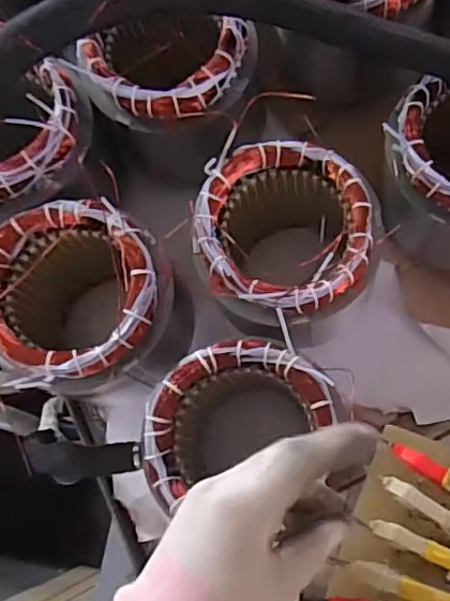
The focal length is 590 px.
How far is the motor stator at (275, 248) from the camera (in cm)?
53.3
